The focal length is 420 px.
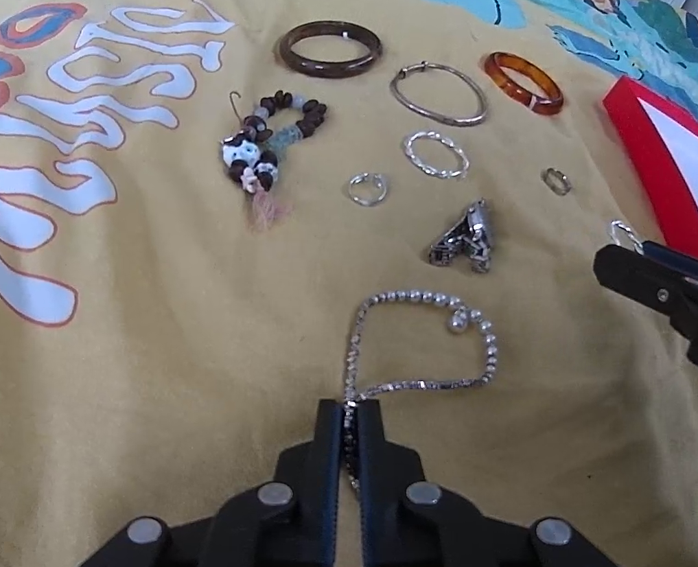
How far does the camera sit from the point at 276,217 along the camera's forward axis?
0.176 meters

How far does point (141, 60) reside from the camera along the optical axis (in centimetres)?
21.9

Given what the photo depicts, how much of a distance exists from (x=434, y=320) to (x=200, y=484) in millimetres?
106

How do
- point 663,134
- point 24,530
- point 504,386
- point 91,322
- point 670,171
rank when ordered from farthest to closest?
point 663,134 → point 670,171 → point 504,386 → point 91,322 → point 24,530

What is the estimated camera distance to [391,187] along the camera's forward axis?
206 mm

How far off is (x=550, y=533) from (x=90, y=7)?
16.84 inches

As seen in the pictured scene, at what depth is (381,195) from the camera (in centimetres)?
19.8

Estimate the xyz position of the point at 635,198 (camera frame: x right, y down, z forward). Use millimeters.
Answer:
(214, -66, 258)

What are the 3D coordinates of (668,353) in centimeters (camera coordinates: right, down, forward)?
(18.4, 3.8, 18.9)

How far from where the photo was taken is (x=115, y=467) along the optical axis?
0.350 ft

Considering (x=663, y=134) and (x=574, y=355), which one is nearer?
(x=574, y=355)

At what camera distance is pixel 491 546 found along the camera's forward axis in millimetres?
57

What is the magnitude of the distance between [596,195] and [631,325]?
10.0 cm

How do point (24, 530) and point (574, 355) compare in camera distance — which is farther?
point (574, 355)

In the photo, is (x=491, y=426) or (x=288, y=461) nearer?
(x=288, y=461)

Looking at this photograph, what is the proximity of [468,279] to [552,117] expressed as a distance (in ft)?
0.657

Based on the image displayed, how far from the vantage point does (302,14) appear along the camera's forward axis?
29.4 centimetres

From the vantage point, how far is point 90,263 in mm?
137

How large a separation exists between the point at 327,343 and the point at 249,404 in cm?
3.6

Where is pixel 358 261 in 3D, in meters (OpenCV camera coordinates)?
(0.004, -0.009, 0.173)

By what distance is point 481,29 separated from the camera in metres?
0.343

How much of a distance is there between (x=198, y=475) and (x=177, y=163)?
0.446 ft

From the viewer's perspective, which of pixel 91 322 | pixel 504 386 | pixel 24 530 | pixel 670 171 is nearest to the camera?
pixel 24 530
